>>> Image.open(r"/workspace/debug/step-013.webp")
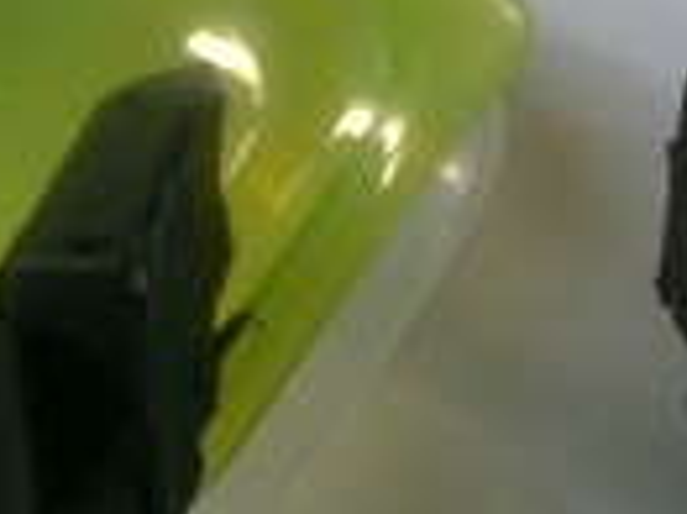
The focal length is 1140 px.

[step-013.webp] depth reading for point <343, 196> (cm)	9
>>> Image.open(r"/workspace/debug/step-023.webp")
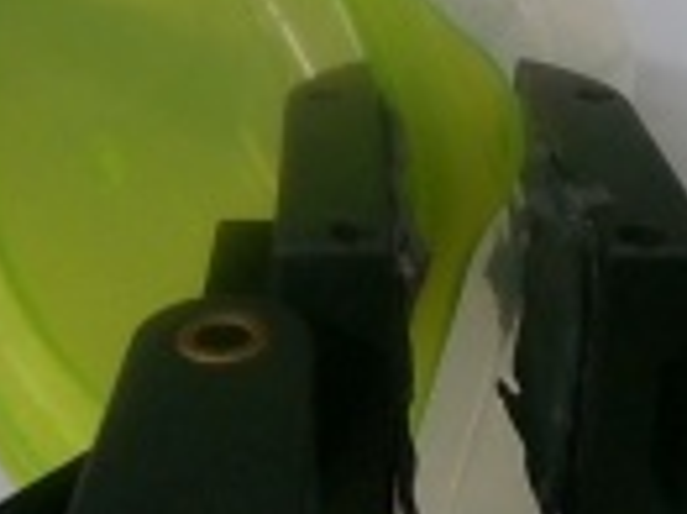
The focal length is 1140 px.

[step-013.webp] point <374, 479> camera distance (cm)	16
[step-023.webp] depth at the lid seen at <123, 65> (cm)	14
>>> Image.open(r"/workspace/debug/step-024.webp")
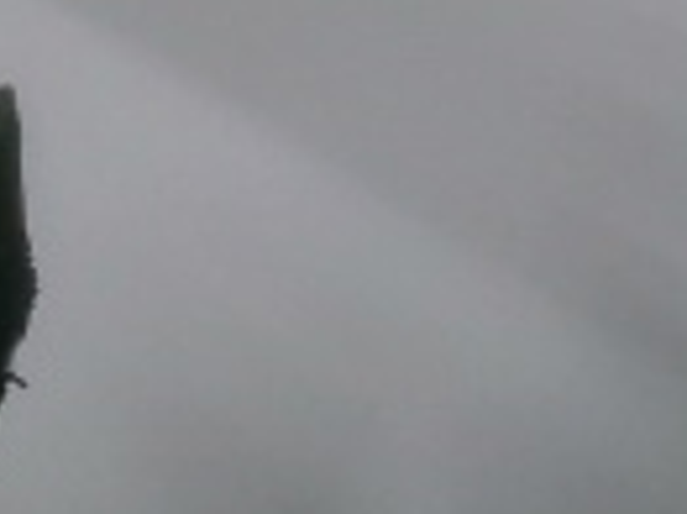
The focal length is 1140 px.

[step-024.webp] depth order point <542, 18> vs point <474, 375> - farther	point <542, 18>
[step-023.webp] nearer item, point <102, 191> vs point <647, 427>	point <647, 427>
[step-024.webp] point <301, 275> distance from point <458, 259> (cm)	3
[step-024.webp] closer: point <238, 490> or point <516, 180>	point <238, 490>
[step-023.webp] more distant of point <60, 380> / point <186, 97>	point <60, 380>
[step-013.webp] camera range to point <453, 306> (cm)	16
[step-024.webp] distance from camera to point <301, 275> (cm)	19
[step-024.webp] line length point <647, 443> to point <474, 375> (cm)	3
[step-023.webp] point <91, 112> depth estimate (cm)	15
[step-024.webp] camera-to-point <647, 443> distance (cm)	17
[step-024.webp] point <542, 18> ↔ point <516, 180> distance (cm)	4
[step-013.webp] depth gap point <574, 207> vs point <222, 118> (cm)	7
